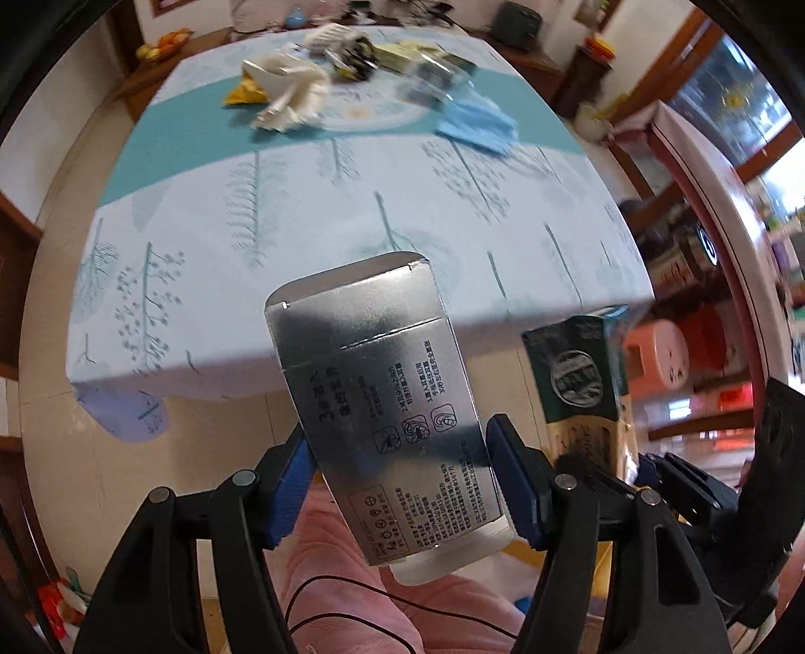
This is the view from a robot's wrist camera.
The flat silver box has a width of 6.0 centimetres.
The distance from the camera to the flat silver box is 10.3 centimetres.
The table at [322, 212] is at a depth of 23.9 centimetres.
